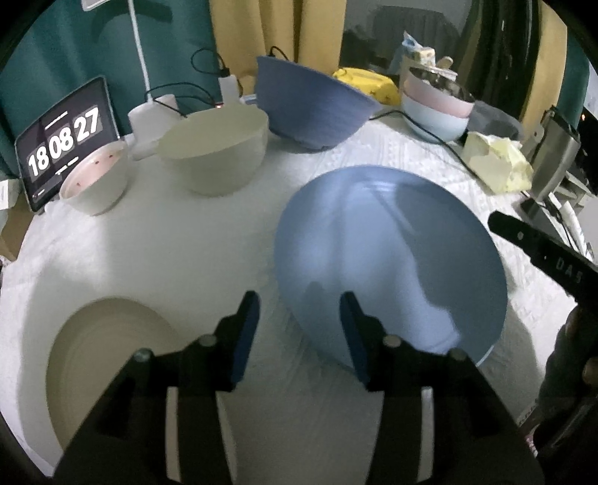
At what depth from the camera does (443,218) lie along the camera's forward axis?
0.193 metres

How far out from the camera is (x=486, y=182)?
232mm

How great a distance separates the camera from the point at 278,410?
117mm

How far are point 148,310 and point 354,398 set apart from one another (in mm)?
152

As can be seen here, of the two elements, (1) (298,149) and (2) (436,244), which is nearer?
(2) (436,244)

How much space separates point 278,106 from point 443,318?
0.814 feet

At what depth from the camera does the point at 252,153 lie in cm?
20.3

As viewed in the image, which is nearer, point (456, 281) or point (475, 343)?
point (475, 343)

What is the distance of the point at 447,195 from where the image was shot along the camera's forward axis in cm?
19.2

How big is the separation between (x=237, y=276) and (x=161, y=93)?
387 mm

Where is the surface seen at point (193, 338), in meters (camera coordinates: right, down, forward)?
(-0.077, 0.072, 0.145)

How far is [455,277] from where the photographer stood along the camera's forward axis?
0.161 m

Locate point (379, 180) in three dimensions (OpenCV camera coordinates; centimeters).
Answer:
(8.0, -5.9, 21.0)

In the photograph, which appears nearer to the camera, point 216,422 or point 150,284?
point 216,422

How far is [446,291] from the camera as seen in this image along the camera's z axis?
0.156 metres

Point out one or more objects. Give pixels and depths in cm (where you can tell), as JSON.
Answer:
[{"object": "cream bowl", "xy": [216, 153], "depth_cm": 17.5}, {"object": "dark blue bowl", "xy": [314, 105], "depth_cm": 19.6}, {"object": "beige plate", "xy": [108, 358]}, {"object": "small white bowl", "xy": [95, 179]}, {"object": "blue plate", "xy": [389, 257], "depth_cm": 17.7}]

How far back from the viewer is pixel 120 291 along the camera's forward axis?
163 millimetres

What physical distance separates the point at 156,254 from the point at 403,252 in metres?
0.223
